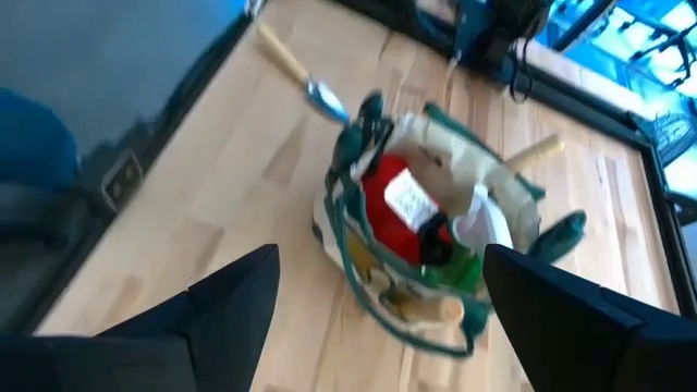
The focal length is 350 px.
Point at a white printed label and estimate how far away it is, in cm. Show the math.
Location: (407, 199)
Endpoints: (392, 180), (427, 220)
Apparent span = √((427 − 392)² + (220 − 180)²) = 53 px
True span ≈ 3.8 cm
Distance = focal length × true span / apparent span = 350 × 3.8 / 53 = 25.1 cm
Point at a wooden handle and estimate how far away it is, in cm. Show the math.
Location: (277, 47)
Endpoints: (256, 23), (307, 80)
Apparent span = √((307 − 256)² + (80 − 23)²) = 76 px
True span ≈ 10.7 cm
Distance = focal length × true span / apparent span = 350 × 10.7 / 76 = 49.3 cm
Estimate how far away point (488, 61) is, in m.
0.61
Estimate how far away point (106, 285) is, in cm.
30.2
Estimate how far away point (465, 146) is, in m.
0.32
